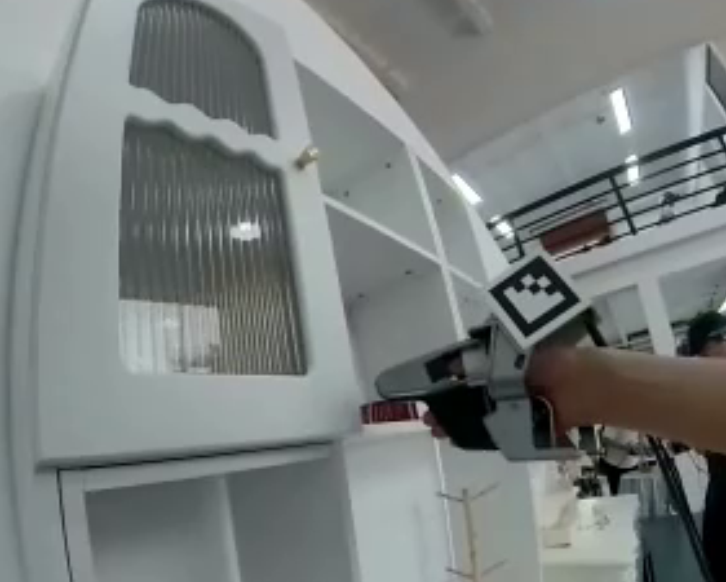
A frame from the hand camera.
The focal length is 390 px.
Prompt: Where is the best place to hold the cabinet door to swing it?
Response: By its small knob

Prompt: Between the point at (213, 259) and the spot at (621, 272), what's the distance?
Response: 518.1 centimetres

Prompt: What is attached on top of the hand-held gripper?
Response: A black and white square marker

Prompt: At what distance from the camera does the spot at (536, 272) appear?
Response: 31.4 centimetres

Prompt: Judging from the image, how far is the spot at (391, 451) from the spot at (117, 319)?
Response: 76.4 centimetres

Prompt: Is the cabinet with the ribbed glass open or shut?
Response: The cabinet with the ribbed glass looks shut.

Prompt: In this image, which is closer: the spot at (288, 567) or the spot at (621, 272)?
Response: The spot at (288, 567)

